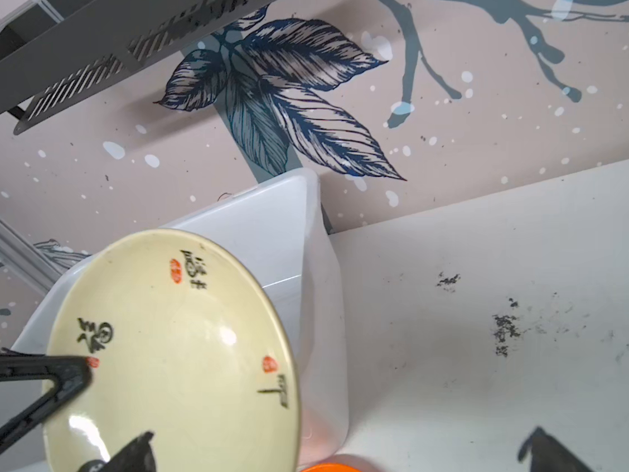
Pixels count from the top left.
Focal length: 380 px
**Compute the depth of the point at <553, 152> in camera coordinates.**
49 centimetres

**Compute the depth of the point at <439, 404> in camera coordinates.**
35 centimetres

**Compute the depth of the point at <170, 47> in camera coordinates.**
36 centimetres

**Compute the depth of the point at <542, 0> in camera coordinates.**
39 centimetres

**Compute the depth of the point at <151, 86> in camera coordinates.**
56 centimetres

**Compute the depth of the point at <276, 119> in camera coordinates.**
55 centimetres

